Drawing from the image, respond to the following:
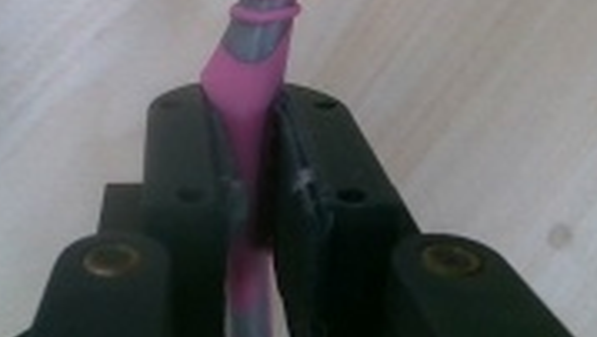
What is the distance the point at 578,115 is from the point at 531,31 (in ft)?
0.08

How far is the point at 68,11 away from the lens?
0.16 m

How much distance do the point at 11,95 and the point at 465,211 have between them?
0.11m

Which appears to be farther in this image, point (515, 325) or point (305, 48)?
point (305, 48)

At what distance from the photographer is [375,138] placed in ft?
0.59

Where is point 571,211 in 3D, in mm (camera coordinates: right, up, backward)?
(65, -10, -192)

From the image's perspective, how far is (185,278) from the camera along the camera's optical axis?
7.4 cm

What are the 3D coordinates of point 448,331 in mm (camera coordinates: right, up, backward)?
(12, -13, -63)

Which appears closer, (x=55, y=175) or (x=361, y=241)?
(x=361, y=241)

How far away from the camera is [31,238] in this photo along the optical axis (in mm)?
159

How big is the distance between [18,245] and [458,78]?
4.43 inches

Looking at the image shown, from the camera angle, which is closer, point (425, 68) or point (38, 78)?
point (38, 78)

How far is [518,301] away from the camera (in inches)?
2.64

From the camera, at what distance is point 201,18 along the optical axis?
0.17 m

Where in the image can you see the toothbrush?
(265, 15)

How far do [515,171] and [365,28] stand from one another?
0.167ft

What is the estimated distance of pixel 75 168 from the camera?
161 mm

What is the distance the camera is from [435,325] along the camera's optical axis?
64 mm
